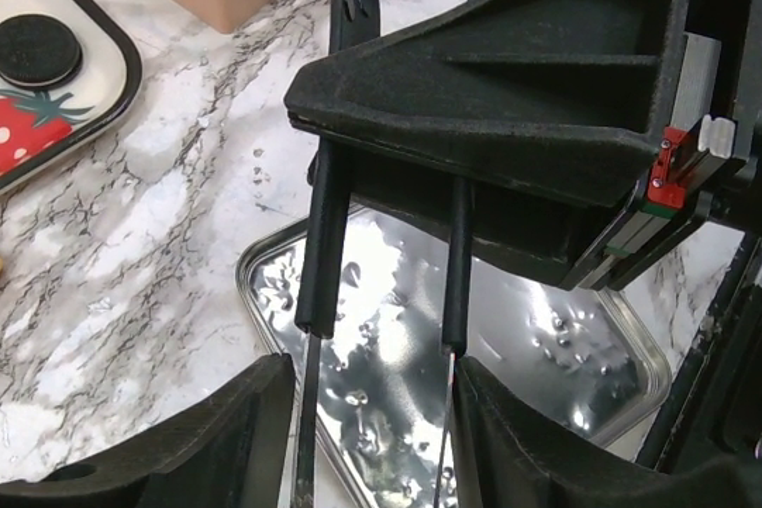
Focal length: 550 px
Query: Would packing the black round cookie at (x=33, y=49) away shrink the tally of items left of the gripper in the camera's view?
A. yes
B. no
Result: A
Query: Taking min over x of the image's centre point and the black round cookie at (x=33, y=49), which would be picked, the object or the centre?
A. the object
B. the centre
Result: A
